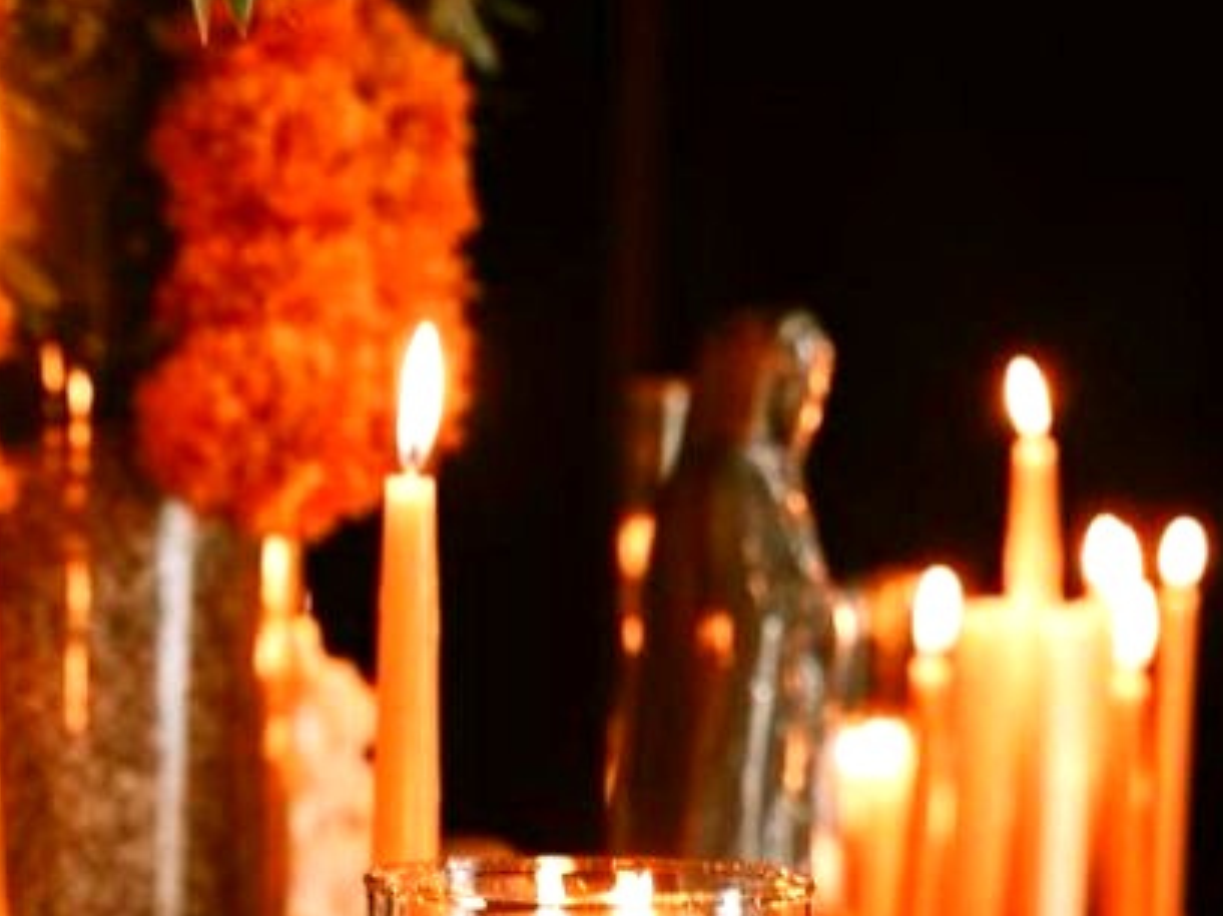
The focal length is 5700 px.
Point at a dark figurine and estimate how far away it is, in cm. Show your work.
Position in the image: (737, 617)
Endpoints: (707, 854), (764, 313)
Size in the image = sqrt((764 - 707)^2 + (854 - 313)^2) = 544 px
True size ≈ 15.9 cm
Depth = focal length * true size / size in the image = 5700 * 15.9 / 544 = 166.6 cm
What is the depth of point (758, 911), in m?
1.168
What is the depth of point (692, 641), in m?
1.660
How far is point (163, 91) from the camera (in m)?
1.744
